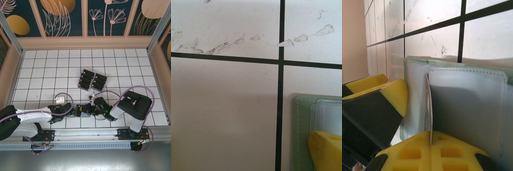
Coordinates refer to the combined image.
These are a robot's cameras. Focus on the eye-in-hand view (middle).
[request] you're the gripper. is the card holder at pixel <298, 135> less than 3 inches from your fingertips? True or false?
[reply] True
